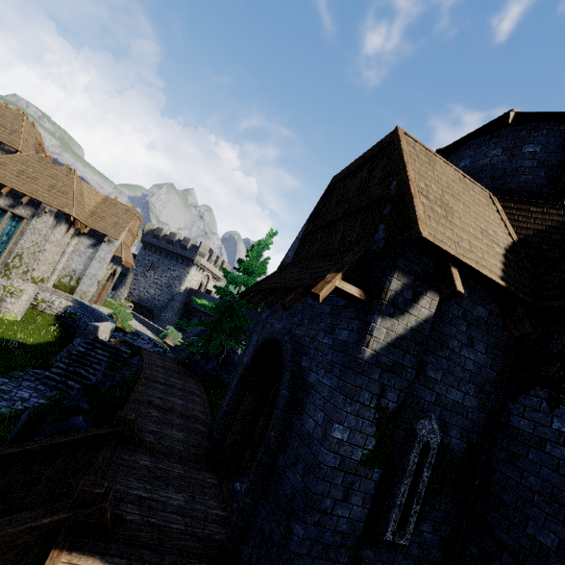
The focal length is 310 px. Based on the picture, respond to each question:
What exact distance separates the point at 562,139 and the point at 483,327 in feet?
20.6

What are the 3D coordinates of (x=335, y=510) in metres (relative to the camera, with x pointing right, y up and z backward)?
(0.72, -3.10, -4.16)

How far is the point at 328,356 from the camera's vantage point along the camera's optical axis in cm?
519

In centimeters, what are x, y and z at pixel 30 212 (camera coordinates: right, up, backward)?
(-1721, 473, -2096)

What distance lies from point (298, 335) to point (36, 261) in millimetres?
22370

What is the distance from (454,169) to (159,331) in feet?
98.2

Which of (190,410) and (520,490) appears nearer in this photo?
(520,490)

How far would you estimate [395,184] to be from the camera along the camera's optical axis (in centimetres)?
574

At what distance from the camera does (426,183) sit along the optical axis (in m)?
5.83

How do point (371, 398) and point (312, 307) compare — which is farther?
point (312, 307)

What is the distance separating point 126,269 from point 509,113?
5348 centimetres

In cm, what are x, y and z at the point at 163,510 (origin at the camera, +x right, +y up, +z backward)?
(-221, -426, -572)

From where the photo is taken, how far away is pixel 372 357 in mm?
4439

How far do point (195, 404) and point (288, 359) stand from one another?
8006mm

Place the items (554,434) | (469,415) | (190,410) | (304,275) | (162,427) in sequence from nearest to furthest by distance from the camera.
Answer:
(554,434), (469,415), (304,275), (162,427), (190,410)

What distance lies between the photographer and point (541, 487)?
4.41 m

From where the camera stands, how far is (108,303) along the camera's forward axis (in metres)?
33.2

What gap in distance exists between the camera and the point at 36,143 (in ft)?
87.0

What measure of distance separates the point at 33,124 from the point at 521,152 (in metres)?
35.2

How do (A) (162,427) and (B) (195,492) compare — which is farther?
(A) (162,427)

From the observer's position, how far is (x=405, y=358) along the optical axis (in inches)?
182

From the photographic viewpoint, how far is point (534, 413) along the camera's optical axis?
4870 millimetres

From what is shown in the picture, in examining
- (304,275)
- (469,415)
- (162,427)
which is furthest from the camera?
(162,427)
